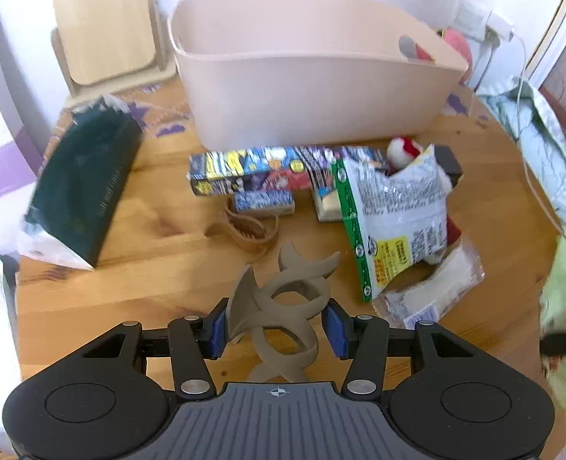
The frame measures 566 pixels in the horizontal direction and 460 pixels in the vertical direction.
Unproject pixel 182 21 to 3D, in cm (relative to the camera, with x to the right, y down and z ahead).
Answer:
(-10.7, -22.9, 23.1)

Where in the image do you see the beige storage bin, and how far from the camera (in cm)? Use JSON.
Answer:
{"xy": [310, 92], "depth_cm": 21.1}

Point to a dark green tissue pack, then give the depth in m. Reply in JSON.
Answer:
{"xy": [84, 190], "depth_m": 0.202}

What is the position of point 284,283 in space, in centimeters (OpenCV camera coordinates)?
(0.1, 2.7, 14.2)

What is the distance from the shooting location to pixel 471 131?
357 mm

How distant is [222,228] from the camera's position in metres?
0.244

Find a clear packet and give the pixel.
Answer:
[438, 292]

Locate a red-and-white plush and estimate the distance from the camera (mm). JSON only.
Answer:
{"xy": [404, 151], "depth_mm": 229}

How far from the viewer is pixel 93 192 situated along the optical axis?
0.212 metres

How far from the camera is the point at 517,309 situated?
0.228 m

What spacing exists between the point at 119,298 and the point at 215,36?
317mm

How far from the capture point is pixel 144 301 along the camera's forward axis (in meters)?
0.210

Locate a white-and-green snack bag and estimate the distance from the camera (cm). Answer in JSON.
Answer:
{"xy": [393, 217], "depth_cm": 18.6}

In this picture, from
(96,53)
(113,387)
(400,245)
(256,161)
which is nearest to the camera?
(113,387)

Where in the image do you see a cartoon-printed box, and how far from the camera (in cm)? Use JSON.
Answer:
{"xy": [280, 170], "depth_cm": 21.9}

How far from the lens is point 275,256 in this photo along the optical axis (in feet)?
0.782

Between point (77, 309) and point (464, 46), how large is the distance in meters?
0.578

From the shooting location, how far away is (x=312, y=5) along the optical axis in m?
0.278

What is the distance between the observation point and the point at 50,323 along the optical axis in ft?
0.613

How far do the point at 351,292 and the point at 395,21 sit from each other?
367 millimetres

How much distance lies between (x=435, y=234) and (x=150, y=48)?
0.403 metres

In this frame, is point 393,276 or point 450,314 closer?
point 393,276

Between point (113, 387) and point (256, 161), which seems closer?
point (113, 387)
